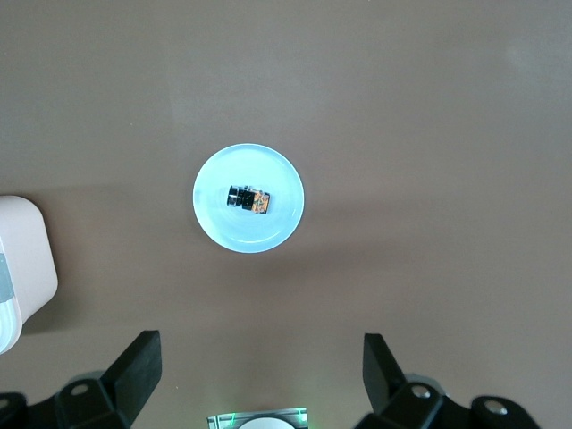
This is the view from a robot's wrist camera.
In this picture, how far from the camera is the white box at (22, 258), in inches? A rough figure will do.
Depth: 20 inches.
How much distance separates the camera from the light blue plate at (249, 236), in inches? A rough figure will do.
24 inches.
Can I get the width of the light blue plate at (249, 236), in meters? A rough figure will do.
0.19 meters or so.
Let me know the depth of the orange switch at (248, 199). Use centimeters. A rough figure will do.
Estimated at 57 centimeters.
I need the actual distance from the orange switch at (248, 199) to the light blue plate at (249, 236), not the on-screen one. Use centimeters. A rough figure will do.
approx 7 centimeters
